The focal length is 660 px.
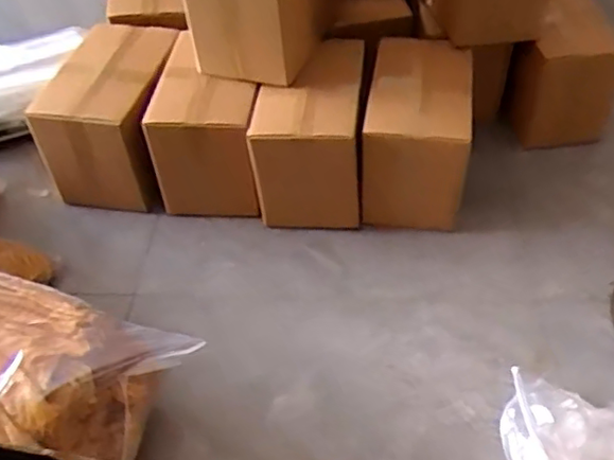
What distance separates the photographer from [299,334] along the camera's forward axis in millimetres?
1201

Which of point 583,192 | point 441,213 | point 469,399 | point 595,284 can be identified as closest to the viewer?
point 469,399

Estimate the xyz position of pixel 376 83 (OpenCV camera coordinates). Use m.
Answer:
(0.130, -0.273, 1.220)

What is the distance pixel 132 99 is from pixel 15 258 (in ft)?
1.210

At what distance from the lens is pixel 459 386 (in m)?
1.097

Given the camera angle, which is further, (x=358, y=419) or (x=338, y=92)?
(x=338, y=92)

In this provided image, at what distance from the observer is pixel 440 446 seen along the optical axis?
3.414 ft

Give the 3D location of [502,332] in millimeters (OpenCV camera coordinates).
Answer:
(345, 181, 1147)

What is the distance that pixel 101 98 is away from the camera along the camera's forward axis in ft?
4.274

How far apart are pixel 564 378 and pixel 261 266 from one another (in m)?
0.594

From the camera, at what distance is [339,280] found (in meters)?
1.274

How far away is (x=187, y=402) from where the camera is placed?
3.628 ft

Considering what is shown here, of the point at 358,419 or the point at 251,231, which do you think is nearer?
the point at 358,419

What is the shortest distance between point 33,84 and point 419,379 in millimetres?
1070

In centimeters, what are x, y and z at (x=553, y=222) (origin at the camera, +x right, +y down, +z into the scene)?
(56.4, -1.8, 148.1)

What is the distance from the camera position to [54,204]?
148.2cm

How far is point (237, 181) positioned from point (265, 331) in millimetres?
331

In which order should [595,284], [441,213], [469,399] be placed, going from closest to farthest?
[469,399] < [595,284] < [441,213]

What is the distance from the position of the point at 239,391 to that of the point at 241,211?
433 millimetres

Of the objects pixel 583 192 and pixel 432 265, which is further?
pixel 583 192

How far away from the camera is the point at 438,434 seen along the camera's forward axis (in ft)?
3.469

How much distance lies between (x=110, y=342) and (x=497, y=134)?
924 millimetres

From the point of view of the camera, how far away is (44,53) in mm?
1693
